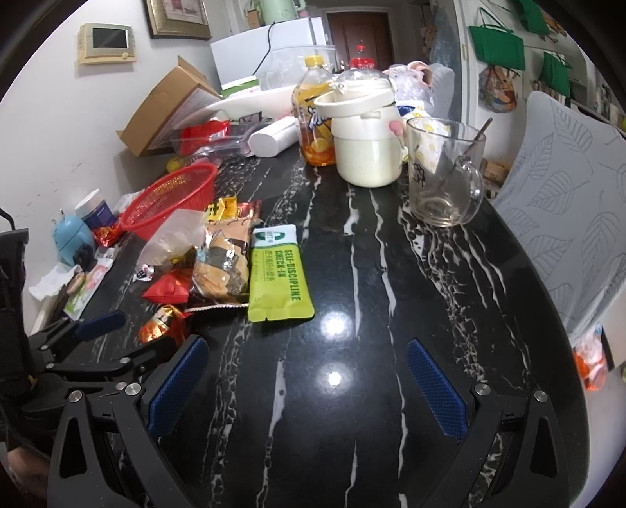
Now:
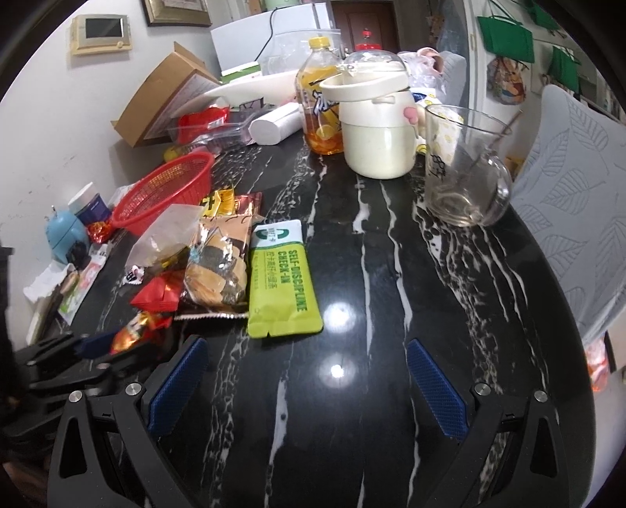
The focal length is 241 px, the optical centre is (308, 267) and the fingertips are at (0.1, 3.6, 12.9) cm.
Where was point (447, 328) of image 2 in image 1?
[427, 314]
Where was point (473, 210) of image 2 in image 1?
[453, 211]
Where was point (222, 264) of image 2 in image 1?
[227, 261]
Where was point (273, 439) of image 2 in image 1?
[272, 413]
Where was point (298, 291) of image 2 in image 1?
[293, 283]
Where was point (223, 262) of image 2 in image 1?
[227, 260]
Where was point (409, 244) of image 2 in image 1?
[395, 246]
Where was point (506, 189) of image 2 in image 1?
[477, 190]
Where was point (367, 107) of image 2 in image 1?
[356, 122]
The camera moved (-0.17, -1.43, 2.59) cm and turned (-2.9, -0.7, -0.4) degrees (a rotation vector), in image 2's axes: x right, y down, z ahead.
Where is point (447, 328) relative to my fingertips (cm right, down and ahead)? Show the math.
Same point in image 1: (427, 314)
Lens distortion: too large to triangulate
Depth by eye ~ 14.9 cm
Right of the camera ~ 10.0 cm
Down from the camera ~ 4.4 cm
Offset = (right, down, depth) - fingertips = (10.0, 4.4, 14.9) - (0.1, 3.6, 12.9) = (9.9, 0.8, 2.0) cm
Between the fingers? no
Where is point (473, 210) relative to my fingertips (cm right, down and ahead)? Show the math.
Same point in image 1: (453, 211)
Lens distortion: too large to triangulate
Depth by eye ~ 18.4 cm
Right of the camera ~ 15.7 cm
Down from the camera ~ -5.4 cm
Offset = (right, down, depth) - fingertips = (15.7, -5.4, 18.4) - (0.1, 3.6, 12.9) = (15.6, -9.0, 5.5) cm
Between the fingers? no
